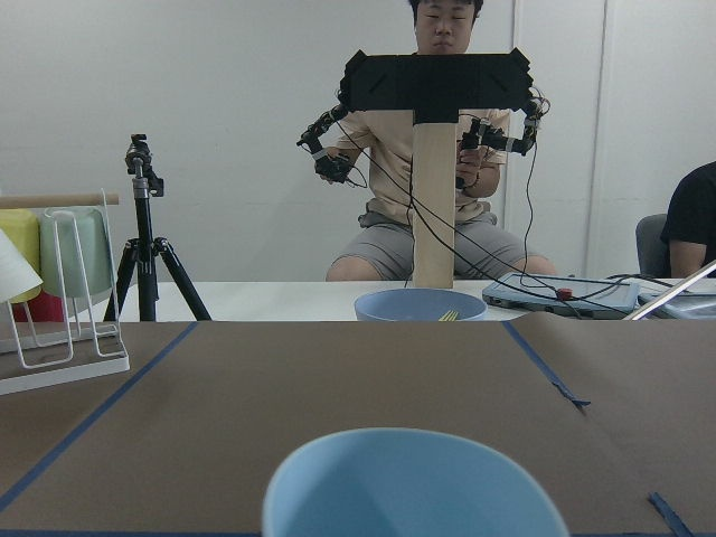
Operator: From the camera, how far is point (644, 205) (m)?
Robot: 2.500
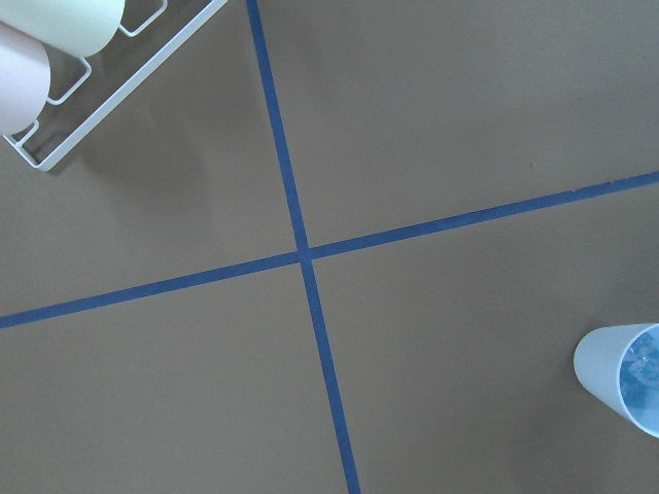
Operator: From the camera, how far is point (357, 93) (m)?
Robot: 0.415
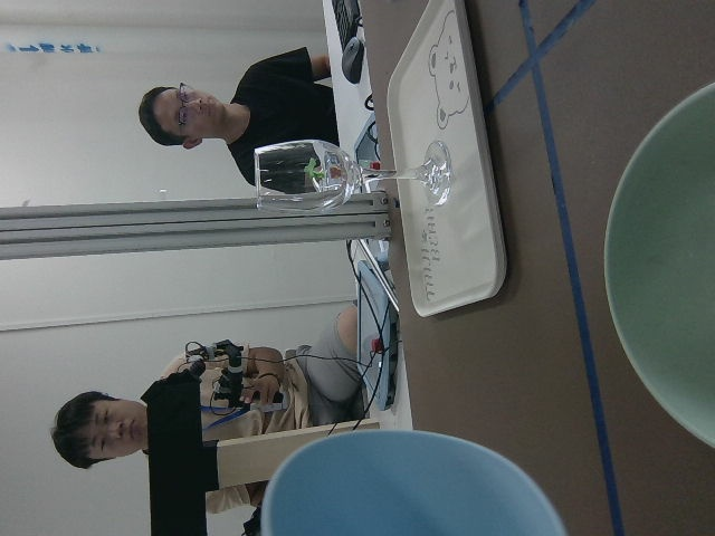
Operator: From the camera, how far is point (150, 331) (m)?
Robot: 2.457
